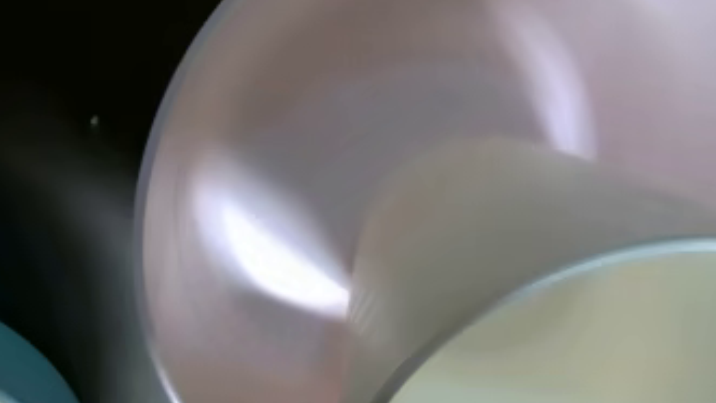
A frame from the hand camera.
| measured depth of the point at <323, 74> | 14 centimeters |
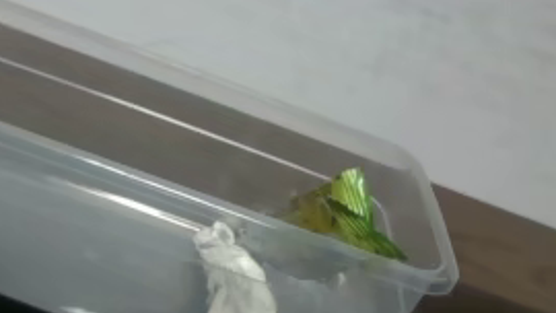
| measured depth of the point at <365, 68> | 59 centimeters |
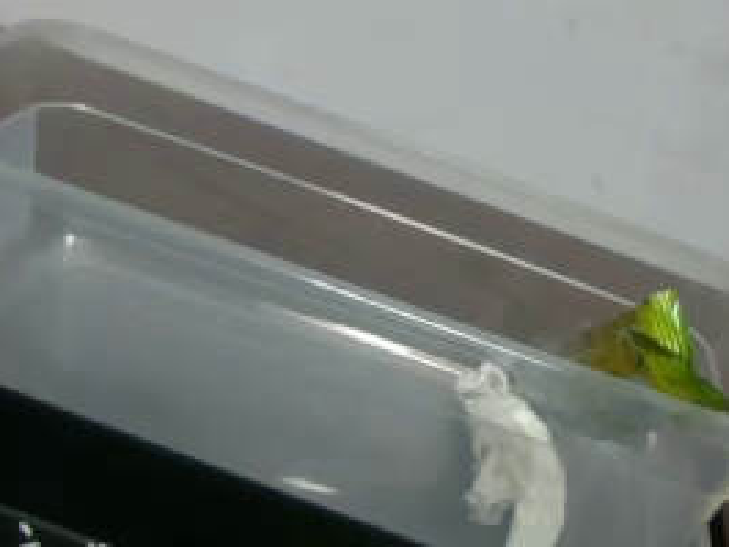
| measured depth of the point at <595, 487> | 29 centimeters |
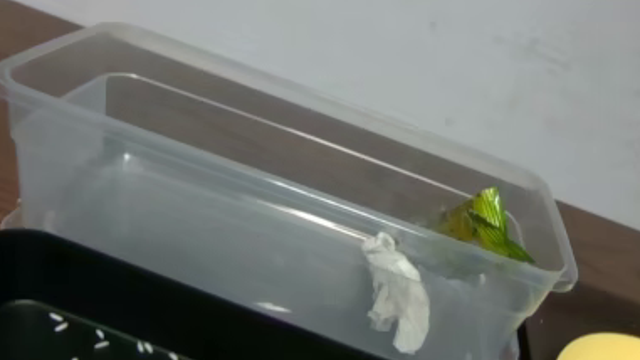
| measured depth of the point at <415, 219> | 40 centimeters |
